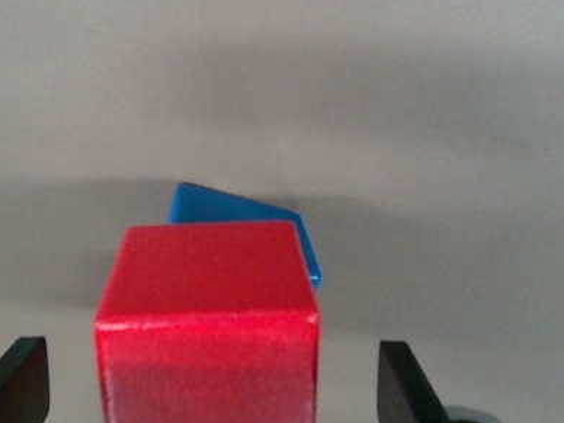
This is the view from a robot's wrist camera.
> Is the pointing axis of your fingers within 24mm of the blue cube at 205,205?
no
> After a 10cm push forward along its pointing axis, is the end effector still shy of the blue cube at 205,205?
no
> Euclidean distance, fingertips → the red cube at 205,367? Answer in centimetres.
3.7
